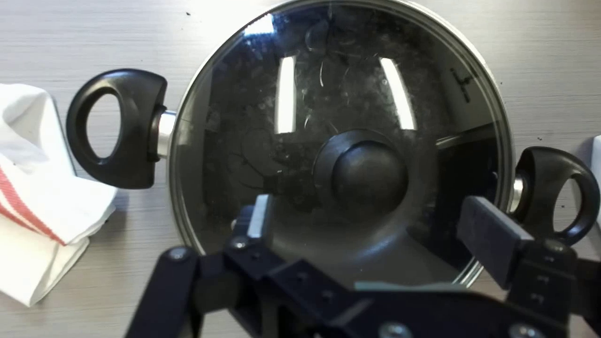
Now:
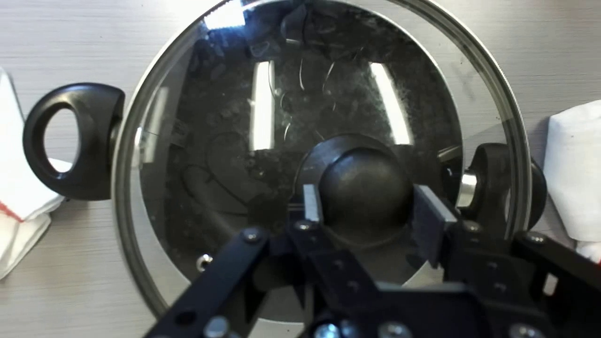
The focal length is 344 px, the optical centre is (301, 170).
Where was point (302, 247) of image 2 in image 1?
on the gripper
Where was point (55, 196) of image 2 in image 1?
[97, 219]
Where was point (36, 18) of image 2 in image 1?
[80, 44]
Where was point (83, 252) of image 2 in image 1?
[119, 274]
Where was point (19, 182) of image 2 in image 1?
[62, 206]
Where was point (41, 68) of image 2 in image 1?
hidden
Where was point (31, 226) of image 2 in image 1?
[71, 248]
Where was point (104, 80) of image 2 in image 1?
hidden
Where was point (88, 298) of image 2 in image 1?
[122, 320]
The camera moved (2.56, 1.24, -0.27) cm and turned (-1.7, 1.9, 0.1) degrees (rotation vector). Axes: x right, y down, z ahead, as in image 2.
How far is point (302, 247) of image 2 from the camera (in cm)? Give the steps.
In image 1: it moves with the camera, so can't triangulate
Depth ≈ 11.4 cm
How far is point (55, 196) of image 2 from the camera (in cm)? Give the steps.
In image 1: (97, 219)
Lens distortion: small
Without the rotation = (97, 219) rotated by (1.7, -1.9, -0.1) degrees = (82, 210)
Disparity in x = 82 − 55 = 27 px
Pixels from centre = 82 − 301 = -219 px
Depth = (focal length × move right − pixels from centre × move ahead) ÷ disparity = (344 × 2.56 − (-219) × (-0.27)) ÷ 27 = (880.64 − 59.13) ÷ 27 = 821.51 ÷ 27 = 30.4 cm
